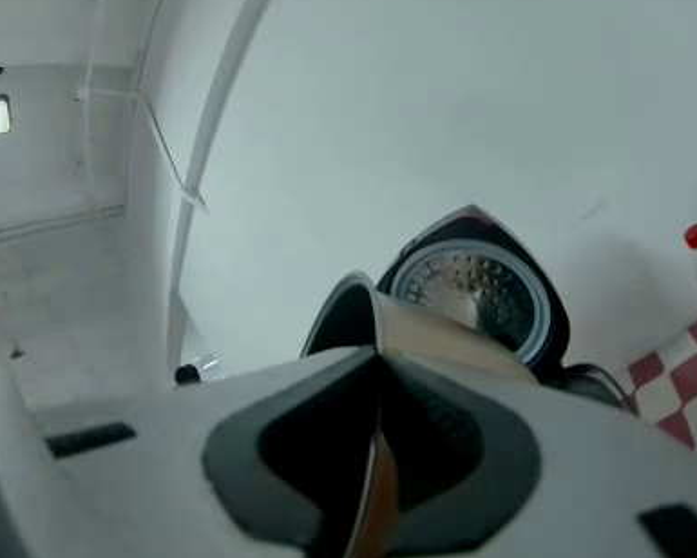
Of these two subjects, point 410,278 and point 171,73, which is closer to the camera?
point 410,278

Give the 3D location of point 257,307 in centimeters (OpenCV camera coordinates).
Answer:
(-37.4, 12.1, 114.3)

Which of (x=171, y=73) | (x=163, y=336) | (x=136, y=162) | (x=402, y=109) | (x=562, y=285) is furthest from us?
(x=163, y=336)

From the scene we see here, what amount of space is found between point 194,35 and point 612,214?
1.483 m

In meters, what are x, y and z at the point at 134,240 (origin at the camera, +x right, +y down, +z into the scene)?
(-2.085, -0.284, 2.345)

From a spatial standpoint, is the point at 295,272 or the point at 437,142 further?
the point at 295,272

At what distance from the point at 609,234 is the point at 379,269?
0.498 m

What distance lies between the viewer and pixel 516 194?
0.416 metres

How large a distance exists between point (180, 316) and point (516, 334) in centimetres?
268.0

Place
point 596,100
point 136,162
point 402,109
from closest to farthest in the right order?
point 596,100, point 402,109, point 136,162

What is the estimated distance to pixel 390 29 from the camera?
1.390 feet

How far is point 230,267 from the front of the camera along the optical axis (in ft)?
3.907

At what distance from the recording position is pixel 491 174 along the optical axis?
0.430 meters

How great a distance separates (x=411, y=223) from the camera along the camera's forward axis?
1.886ft

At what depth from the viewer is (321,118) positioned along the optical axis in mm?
621

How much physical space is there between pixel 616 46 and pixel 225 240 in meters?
1.353

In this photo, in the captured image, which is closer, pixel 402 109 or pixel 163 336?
pixel 402 109

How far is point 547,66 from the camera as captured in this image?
0.290 metres

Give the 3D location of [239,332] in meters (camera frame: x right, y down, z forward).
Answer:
(-0.541, 0.276, 1.370)

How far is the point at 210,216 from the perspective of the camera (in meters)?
1.173

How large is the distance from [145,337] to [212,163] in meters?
3.536

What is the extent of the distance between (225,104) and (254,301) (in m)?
0.790

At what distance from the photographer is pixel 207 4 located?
2.233 ft
